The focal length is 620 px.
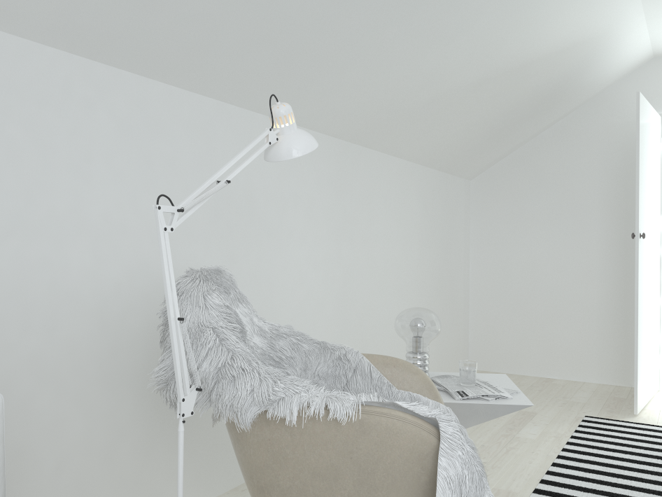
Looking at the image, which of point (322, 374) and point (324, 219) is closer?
point (322, 374)

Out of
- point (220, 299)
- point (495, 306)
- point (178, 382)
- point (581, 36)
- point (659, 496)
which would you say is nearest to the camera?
point (178, 382)

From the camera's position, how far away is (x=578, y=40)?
3702mm

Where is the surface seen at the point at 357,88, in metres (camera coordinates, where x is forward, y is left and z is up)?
(2.98, -0.13, 0.77)

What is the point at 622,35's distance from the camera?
13.0ft

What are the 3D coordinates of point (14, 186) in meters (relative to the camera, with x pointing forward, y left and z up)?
(1.79, 0.91, 0.18)

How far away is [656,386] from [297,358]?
3573 mm

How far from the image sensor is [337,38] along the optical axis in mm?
2530

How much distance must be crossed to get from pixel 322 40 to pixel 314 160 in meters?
0.78

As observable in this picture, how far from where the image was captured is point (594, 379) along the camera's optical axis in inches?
190

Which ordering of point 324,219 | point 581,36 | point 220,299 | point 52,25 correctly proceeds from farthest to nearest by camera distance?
point 581,36
point 324,219
point 52,25
point 220,299

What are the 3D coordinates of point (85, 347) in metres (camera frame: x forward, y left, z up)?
(2.00, 0.79, -0.32)

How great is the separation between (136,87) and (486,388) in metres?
1.62

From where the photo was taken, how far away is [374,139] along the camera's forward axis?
3620 millimetres

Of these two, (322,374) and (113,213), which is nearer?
(322,374)

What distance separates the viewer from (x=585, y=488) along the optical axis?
267cm

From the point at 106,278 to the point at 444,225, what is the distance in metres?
3.21

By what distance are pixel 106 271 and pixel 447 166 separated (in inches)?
125

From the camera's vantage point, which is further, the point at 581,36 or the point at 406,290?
the point at 406,290

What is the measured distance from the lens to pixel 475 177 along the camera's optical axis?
5.33 metres

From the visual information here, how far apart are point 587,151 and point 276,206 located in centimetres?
307

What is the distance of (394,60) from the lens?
290cm

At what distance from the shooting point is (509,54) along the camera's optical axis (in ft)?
11.3
